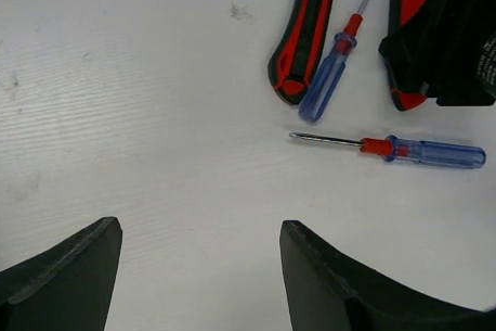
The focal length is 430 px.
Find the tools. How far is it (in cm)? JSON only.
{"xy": [303, 15], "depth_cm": 35.4}
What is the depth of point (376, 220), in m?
0.377
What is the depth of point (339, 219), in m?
0.371
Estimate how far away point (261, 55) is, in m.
0.364
